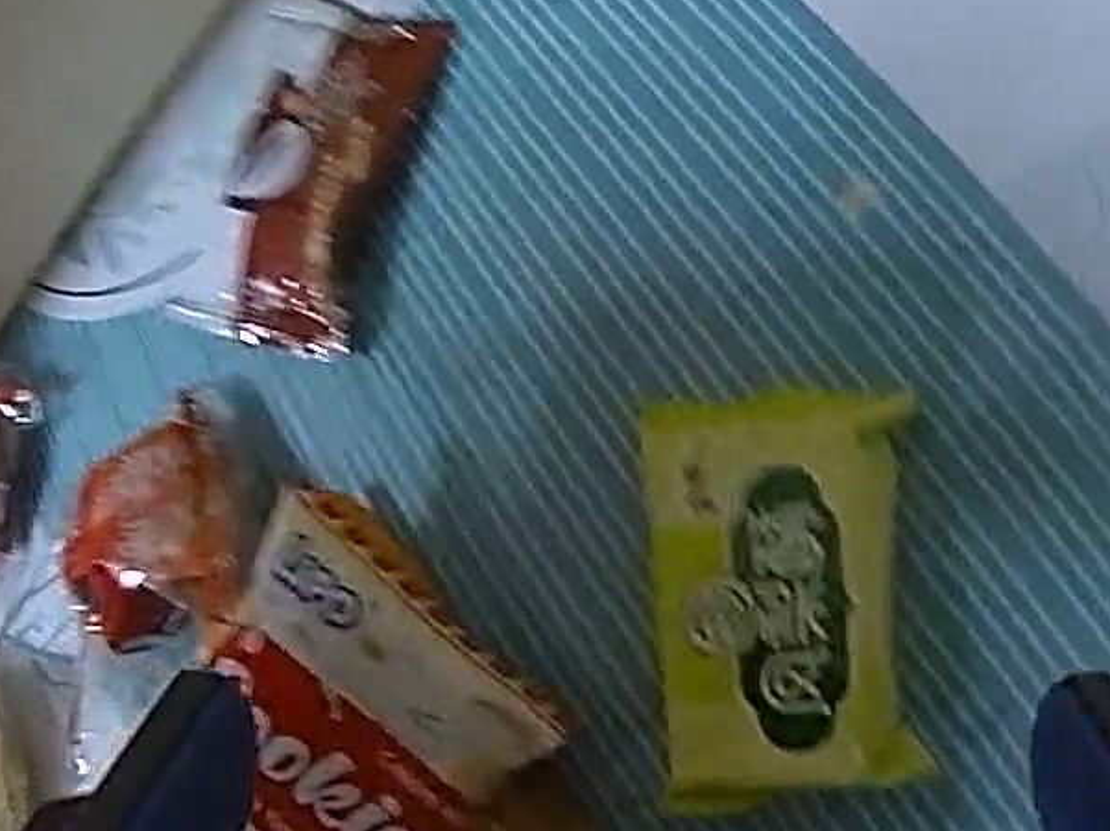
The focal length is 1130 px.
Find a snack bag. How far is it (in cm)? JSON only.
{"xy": [778, 492], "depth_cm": 18.1}
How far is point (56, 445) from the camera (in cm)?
28.3
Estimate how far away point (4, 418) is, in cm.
27.7
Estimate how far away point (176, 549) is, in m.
0.219
